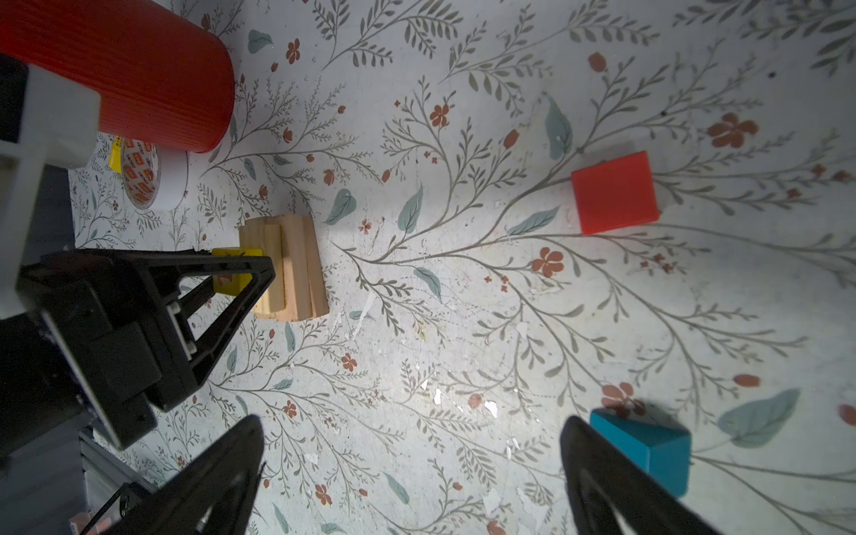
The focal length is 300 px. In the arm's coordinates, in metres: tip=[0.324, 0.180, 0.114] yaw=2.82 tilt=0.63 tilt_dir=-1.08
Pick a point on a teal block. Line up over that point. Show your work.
Teal block: pixel (655, 446)
Where the gripper would land: (488, 340)
Offset right in the image ~ 0.081 m
Offset up in the image ~ -0.030 m
Image right, in the arm's axes = (cos(yaw), sin(yaw)) = (cos(2.82), sin(2.82)) = (-0.949, 0.316)
Image up, in the arm's axes = (-sin(yaw), cos(yaw)) = (-0.316, -0.949)
Move = offset right * image right + offset up * image up = 0.081 * (-0.949, 0.316) + (-0.030) * (-0.316, -0.949) = (-0.067, 0.054) m
New position = tip + move = (0.324, 0.180) + (-0.067, 0.054) = (0.257, 0.234) m
Distance to move = sqrt((-0.067)**2 + 0.054**2) = 0.086 m
Lined up before the move (within 0.02 m)? 0.086 >= 0.02, so no
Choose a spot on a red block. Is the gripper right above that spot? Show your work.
Red block: pixel (613, 186)
Where the gripper would land: (488, 340)
Offset right in the image ~ 0.062 m
Offset up in the image ~ 0.081 m
Image right, in the arm's axes = (cos(yaw), sin(yaw)) = (cos(2.82), sin(2.82)) = (-0.949, 0.316)
Image up, in the arm's axes = (-sin(yaw), cos(yaw)) = (-0.316, -0.949)
Move = offset right * image right + offset up * image up = 0.062 * (-0.949, 0.316) + 0.081 * (-0.316, -0.949) = (-0.084, -0.057) m
New position = tip + move = (0.324, 0.180) + (-0.084, -0.057) = (0.240, 0.123) m
Distance to move = sqrt((-0.084)**2 + (-0.057)**2) = 0.102 m
Lined up (within 0.02 m)? 0.102 >= 0.02, so no
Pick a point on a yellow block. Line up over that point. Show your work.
Yellow block: pixel (224, 283)
Where the gripper would land: (488, 340)
Offset right in the image ~ -0.161 m
Offset up in the image ~ 0.031 m
Image right, in the arm's axes = (cos(yaw), sin(yaw)) = (cos(2.82), sin(2.82)) = (-0.949, 0.316)
Image up, in the arm's axes = (-sin(yaw), cos(yaw)) = (-0.316, -0.949)
Move = offset right * image right + offset up * image up = -0.161 * (-0.949, 0.316) + 0.031 * (-0.316, -0.949) = (0.143, -0.080) m
New position = tip + move = (0.324, 0.180) + (0.143, -0.080) = (0.467, 0.100) m
Distance to move = sqrt(0.143**2 + (-0.080)**2) = 0.164 m
Lined up before the move (within 0.02 m)? 0.164 >= 0.02, so no
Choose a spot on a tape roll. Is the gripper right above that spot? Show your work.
Tape roll: pixel (141, 173)
Where the gripper would land: (488, 340)
Offset right in the image ~ -0.404 m
Offset up in the image ~ 0.134 m
Image right, in the arm's axes = (cos(yaw), sin(yaw)) = (cos(2.82), sin(2.82)) = (-0.949, 0.316)
Image up, in the arm's axes = (-sin(yaw), cos(yaw)) = (-0.316, -0.949)
Move = offset right * image right + offset up * image up = -0.404 * (-0.949, 0.316) + 0.134 * (-0.316, -0.949) = (0.341, -0.255) m
New position = tip + move = (0.324, 0.180) + (0.341, -0.255) = (0.665, -0.075) m
Distance to move = sqrt(0.341**2 + (-0.255)**2) = 0.426 m
Lined up (within 0.02 m)? 0.426 >= 0.02, so no
